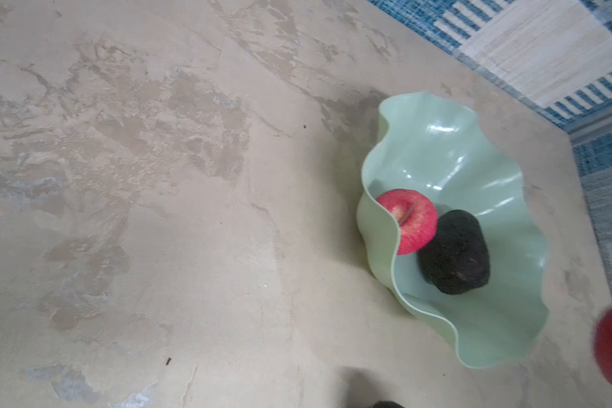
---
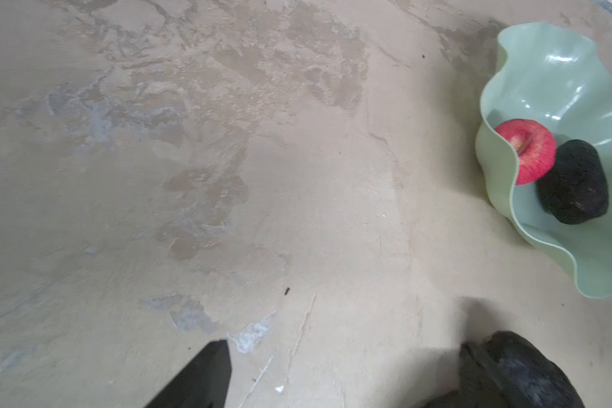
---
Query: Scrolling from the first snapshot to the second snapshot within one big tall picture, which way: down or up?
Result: Down
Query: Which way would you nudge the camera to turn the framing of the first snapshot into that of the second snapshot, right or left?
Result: Left
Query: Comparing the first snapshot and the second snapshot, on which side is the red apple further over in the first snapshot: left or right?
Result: Left
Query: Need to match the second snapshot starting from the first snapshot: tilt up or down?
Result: Down
